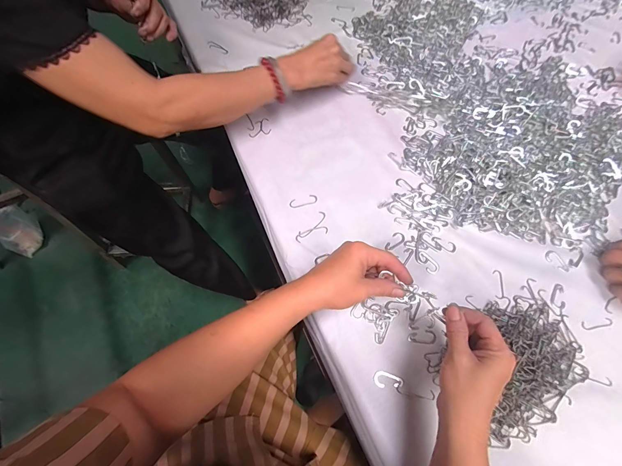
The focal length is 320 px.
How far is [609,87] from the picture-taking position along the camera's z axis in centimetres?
61.4

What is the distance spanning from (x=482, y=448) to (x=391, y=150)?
1.397ft

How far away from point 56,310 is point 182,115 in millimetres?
1217

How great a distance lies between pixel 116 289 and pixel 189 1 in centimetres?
99.1

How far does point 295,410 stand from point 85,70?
525 mm

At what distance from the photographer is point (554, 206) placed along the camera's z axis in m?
0.495

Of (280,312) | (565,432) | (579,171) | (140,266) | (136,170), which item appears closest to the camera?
(280,312)

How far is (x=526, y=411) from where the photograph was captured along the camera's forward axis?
0.382 metres

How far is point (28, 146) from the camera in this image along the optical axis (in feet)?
1.778

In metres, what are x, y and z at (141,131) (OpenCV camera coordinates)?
(-0.234, -0.139, 0.434)

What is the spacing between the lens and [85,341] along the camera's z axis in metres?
1.181

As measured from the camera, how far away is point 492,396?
0.296 m

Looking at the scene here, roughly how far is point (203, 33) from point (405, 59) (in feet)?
1.379

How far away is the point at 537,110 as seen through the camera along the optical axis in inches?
21.78

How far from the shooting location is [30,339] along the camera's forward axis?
119.4cm

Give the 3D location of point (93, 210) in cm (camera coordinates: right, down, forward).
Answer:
(-45.0, -4.7, 65.4)

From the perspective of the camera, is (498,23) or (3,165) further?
(498,23)

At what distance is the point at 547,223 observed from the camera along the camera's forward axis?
1.610 feet

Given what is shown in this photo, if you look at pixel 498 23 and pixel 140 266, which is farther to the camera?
pixel 140 266

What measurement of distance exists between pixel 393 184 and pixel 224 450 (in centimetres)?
43.3

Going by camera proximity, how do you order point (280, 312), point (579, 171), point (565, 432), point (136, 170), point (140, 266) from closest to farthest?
point (280, 312) → point (565, 432) → point (579, 171) → point (136, 170) → point (140, 266)

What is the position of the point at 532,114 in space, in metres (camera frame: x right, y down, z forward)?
(0.383, -0.205, 0.547)

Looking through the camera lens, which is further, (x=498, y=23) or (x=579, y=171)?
(x=498, y=23)
